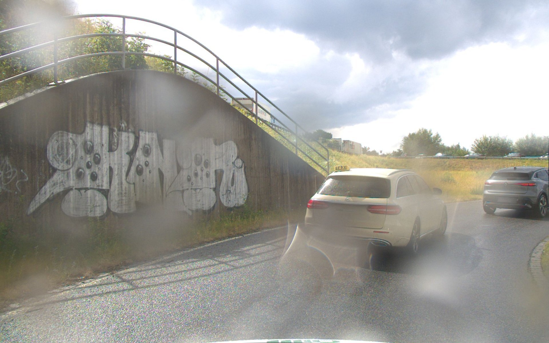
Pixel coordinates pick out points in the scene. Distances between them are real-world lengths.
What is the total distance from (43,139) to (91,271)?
10.2ft

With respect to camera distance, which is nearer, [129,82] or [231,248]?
[231,248]

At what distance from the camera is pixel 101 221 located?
30.4 ft

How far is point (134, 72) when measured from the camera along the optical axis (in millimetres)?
10606

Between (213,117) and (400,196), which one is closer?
(400,196)

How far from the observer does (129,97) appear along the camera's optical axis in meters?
10.4

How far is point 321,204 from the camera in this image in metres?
7.71

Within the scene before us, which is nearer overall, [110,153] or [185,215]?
[110,153]

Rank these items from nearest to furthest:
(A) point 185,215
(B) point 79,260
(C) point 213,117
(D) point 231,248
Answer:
(B) point 79,260
(D) point 231,248
(A) point 185,215
(C) point 213,117

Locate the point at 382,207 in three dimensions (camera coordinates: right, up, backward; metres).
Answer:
(1.62, -0.58, -7.27)

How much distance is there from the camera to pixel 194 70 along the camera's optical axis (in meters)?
12.8

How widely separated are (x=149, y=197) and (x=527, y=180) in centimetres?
1124

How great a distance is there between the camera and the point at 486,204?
15.0 m

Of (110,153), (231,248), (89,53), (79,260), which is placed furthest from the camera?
(89,53)

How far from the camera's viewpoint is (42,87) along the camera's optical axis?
8800mm

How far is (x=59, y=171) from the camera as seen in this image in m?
8.61

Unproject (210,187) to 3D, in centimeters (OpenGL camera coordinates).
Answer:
(-190, -49, -1284)

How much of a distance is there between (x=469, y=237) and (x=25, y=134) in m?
9.11

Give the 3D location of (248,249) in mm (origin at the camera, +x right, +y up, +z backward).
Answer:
(-550, -1388, -8292)

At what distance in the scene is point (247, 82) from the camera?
14881 millimetres

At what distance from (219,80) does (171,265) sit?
785 centimetres

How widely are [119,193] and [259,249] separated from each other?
3614 millimetres

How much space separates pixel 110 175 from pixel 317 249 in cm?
470
